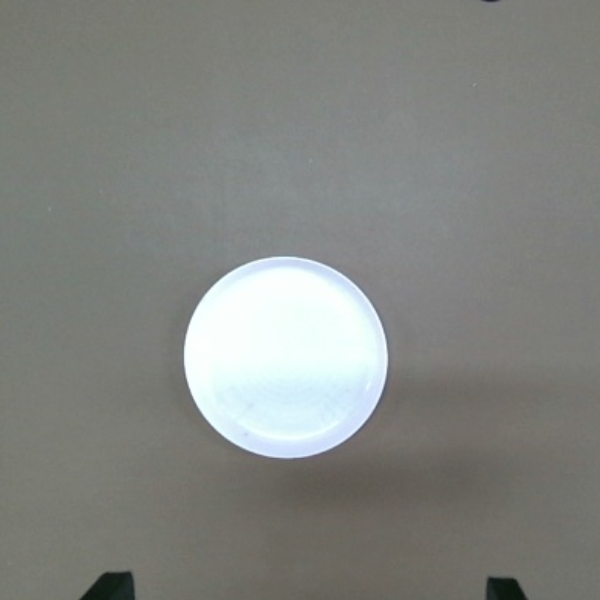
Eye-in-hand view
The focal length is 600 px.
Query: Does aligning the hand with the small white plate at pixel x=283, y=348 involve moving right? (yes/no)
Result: No
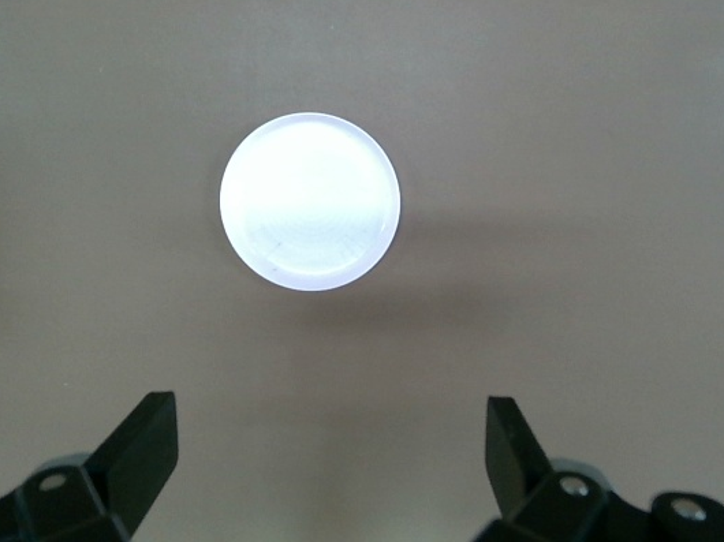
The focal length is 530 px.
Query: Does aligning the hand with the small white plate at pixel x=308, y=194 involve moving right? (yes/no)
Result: No
